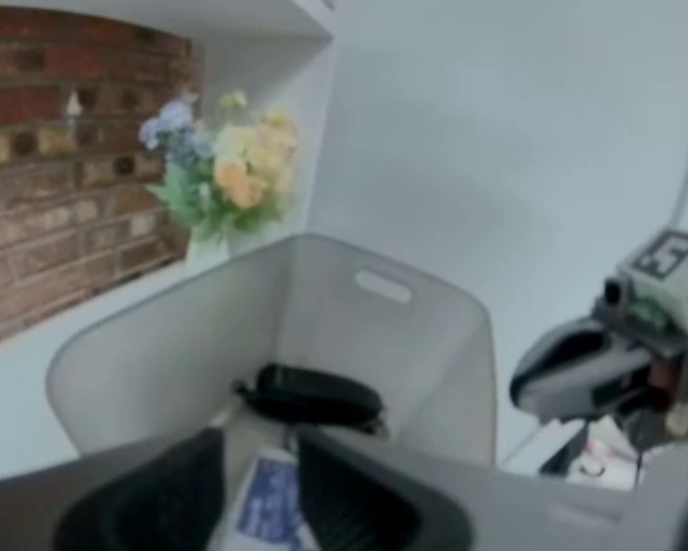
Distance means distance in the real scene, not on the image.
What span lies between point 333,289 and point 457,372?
194mm

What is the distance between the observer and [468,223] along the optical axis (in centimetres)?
49.0

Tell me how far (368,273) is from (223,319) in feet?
0.694

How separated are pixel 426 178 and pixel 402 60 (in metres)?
0.172

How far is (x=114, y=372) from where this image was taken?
161 mm

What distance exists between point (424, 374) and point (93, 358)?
37.9 centimetres

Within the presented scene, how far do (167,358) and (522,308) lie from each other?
1.990 ft

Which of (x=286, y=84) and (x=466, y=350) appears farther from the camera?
(x=286, y=84)

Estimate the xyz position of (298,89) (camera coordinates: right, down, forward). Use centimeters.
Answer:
(-5.4, -27.6, 39.2)

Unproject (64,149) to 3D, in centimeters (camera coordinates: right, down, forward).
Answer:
(-39.1, -19.8, 28.0)

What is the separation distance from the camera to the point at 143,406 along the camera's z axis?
199 mm

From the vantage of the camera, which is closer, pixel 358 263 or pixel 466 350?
pixel 466 350

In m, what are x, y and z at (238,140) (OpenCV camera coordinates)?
(-0.121, -0.169, 0.323)

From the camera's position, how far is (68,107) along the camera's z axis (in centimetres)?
26.2

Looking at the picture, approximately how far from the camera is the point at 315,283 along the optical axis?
0.422 metres

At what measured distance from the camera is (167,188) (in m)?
0.355

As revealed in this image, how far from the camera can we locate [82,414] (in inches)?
4.76

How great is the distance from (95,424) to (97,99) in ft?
1.514

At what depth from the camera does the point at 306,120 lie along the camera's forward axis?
408 millimetres

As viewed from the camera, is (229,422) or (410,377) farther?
(410,377)

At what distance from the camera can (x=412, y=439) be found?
0.328 m
